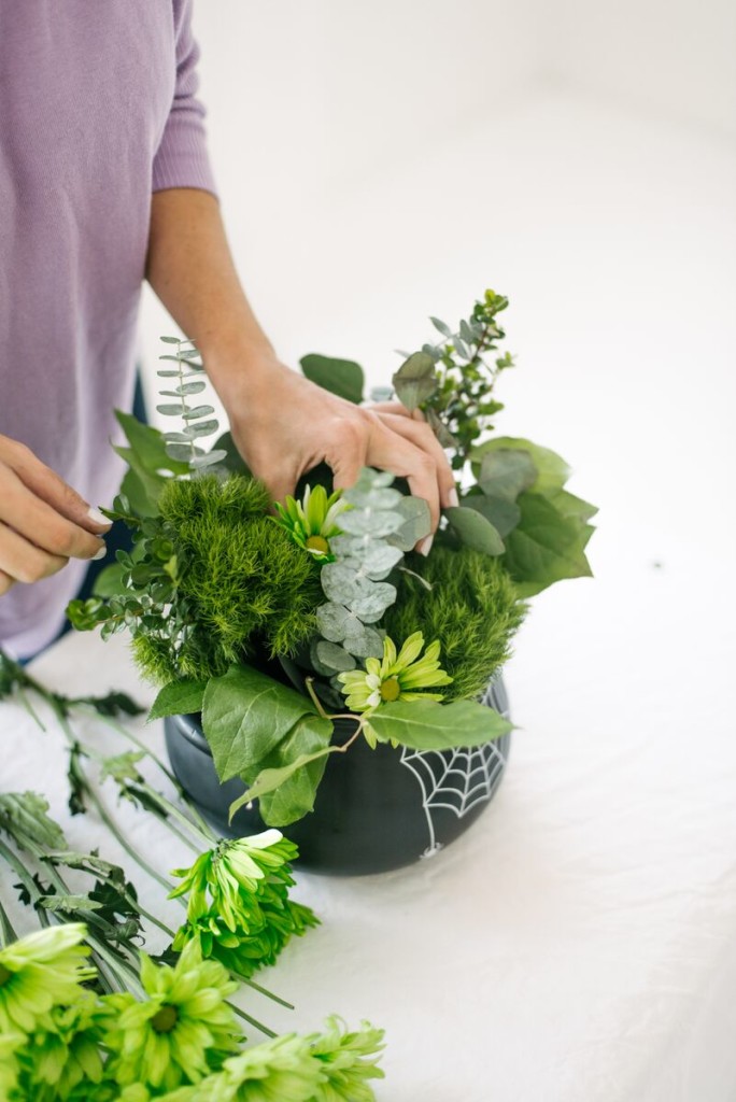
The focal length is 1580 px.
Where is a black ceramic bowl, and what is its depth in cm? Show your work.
Pixel: (359, 796)
Edge pixels: (181, 783), (492, 796)
Apparent size = sqrt((492 - 181)^2 + (796 - 783)^2) = 311 px
True size: about 20.8 cm
Distance = focal length * true size / apparent size = 1580 * 20.8 / 311 = 105.7 cm
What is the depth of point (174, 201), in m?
1.331
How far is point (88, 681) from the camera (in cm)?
130.7
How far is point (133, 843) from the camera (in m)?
1.157
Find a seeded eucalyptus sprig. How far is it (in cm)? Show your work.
Pixel: (364, 568)
Edge pixels: (333, 673), (393, 476)
Apparent size = sqrt((393 - 333)^2 + (673 - 476)^2) = 206 px
True size: about 12.0 cm
Distance = focal length * true size / apparent size = 1580 * 12.0 / 206 = 92.0 cm
